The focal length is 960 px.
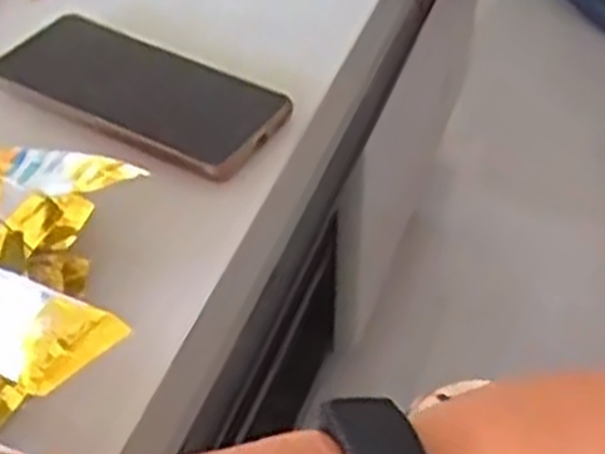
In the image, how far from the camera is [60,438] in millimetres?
446

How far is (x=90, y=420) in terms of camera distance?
0.453 m

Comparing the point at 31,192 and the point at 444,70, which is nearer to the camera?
the point at 31,192

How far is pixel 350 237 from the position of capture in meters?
0.831

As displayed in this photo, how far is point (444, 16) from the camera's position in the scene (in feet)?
4.402

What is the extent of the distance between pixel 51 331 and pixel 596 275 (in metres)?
1.410

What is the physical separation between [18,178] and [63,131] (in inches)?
3.45

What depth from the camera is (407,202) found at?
170.2 centimetres

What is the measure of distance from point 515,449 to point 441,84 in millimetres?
1264

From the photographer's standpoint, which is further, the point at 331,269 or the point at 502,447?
the point at 331,269

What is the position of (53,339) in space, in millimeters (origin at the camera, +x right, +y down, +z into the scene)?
(-94, 43, 370)

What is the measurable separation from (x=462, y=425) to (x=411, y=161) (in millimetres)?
1346

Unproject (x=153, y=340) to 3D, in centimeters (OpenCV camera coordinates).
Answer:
(-7.3, 5.6, 47.8)

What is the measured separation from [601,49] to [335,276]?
3.523 feet

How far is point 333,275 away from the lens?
2.750 feet

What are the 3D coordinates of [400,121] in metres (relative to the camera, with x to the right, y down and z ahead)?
(0.157, -0.170, 1.541)

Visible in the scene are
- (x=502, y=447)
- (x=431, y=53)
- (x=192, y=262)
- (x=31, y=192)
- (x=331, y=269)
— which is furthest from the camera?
(x=431, y=53)

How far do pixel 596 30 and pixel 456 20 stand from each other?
1.462ft

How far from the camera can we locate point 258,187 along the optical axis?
1.642 ft

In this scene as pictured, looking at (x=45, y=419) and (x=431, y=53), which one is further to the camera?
(x=431, y=53)

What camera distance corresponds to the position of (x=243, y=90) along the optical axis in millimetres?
556

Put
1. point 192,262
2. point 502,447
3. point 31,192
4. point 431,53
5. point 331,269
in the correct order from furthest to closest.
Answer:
point 431,53, point 331,269, point 192,262, point 31,192, point 502,447

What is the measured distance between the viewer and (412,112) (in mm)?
1528
